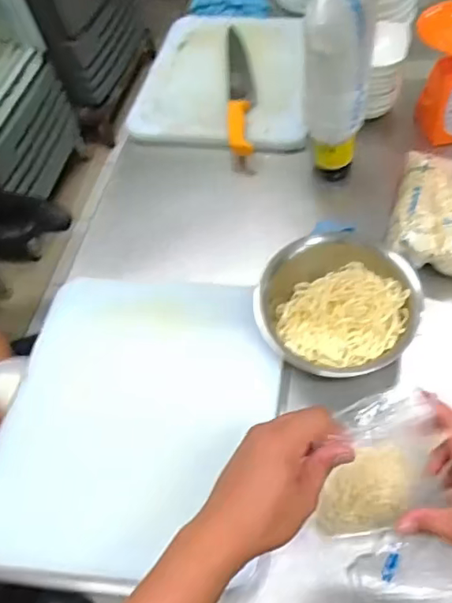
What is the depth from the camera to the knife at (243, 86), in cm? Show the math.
Opposite edges: (237, 33), (237, 162)
Real span parallel to the image plane ≈ 24.7 cm
Apparent span = 162 - 33 = 129 px
Focal length ≈ 550 px
Distance = focal length × real span / apparent span = 550 × 24.7 / 129 = 105.3 cm
